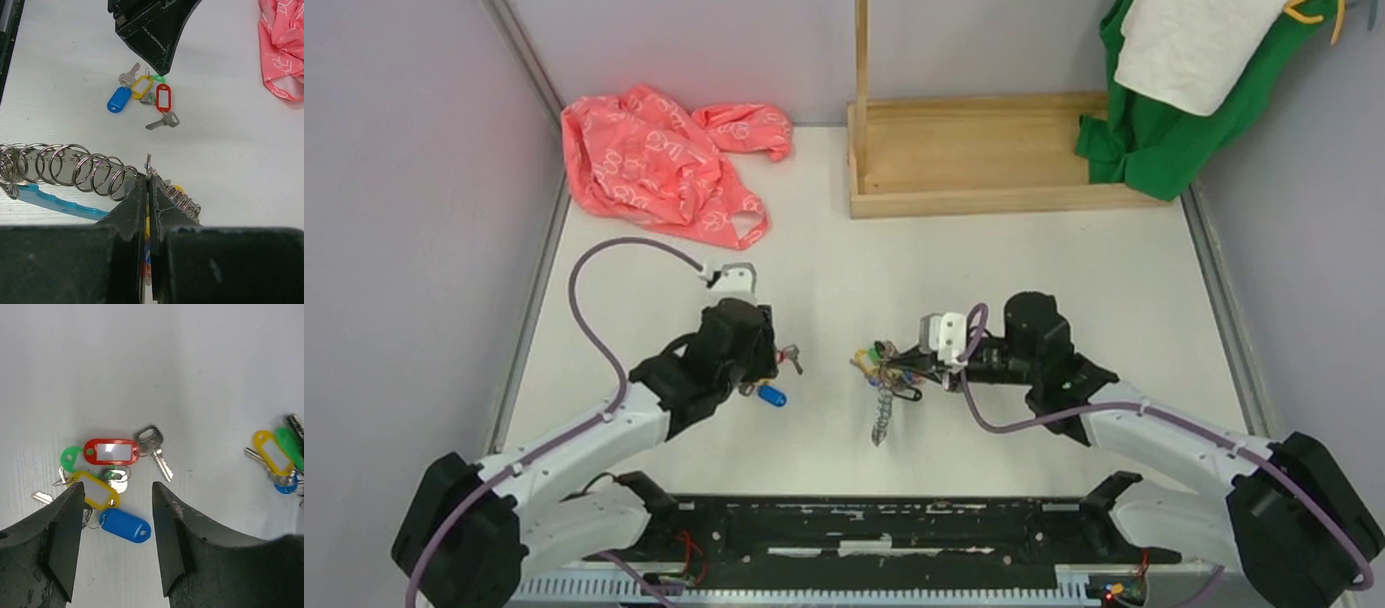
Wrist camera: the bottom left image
**Question:** Please say if the bare silver key at (153, 445) is on the left or right of the tool. Tell me briefly.
**Answer:** Hmm, right.

**Question:** How much more forward travel do the fingers need to be level with the bare silver key at (153, 445)? I need it in cm. Tell me briefly.
**Answer:** 6.6cm more.

**Question:** How far forward must the end effector still travel before its fingertips come level with the red tag at (110, 451)? I need it in cm. Tell me briefly.
**Answer:** Around 5.5cm forward.

**Question:** Sighting down the gripper, is the red tag at (110, 451) within 5cm of that line? Return a boolean.
**Answer:** true

